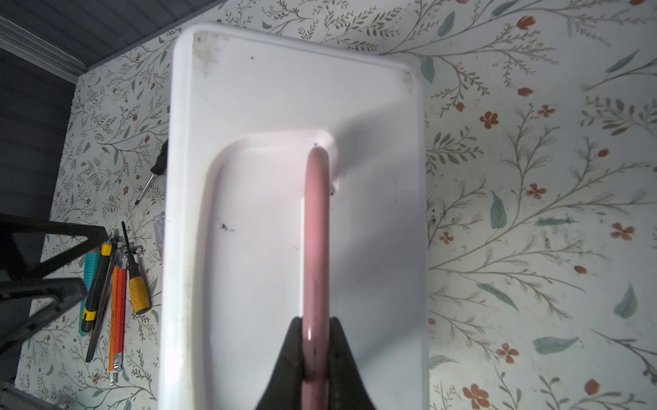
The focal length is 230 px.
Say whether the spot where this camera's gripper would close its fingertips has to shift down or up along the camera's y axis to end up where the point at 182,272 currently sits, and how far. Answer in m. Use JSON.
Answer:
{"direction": "up", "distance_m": 0.021}

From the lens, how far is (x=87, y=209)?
50.0cm

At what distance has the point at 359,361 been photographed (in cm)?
11.0

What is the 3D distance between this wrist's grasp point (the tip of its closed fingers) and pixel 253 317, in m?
0.03

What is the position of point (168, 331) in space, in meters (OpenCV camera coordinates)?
(-0.063, 0.053, 0.098)

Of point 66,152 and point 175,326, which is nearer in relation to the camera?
point 175,326

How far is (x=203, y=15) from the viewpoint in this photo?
464mm

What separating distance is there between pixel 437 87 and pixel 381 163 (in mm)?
213

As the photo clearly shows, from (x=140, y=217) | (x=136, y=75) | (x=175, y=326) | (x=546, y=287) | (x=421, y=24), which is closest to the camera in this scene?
(x=175, y=326)

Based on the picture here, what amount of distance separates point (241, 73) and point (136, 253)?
446 mm

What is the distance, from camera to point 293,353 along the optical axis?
0.236 ft

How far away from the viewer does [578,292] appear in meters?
0.19

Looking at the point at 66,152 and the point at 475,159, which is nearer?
the point at 475,159

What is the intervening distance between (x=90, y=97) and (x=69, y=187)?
219 mm

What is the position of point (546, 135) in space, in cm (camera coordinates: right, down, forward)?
(22.1, -5.8, 22.0)

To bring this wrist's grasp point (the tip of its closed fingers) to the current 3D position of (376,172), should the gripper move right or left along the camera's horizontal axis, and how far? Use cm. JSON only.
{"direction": "right", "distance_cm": 3.1}

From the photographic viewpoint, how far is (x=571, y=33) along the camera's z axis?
22.6cm

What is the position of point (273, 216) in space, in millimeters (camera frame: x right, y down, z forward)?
(-19, 7, 99)

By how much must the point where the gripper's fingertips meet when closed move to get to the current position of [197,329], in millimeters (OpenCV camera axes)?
(-51, 2, 5)

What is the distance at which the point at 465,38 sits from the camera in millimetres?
264

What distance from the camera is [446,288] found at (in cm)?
22.9

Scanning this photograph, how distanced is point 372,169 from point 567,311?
0.23 m

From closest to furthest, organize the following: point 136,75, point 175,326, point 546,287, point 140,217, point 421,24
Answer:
point 175,326 → point 546,287 → point 421,24 → point 140,217 → point 136,75

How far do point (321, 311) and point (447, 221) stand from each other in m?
0.22

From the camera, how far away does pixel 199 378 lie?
99mm

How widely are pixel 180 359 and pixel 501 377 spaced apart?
0.26m

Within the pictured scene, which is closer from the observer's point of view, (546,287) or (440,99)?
(546,287)
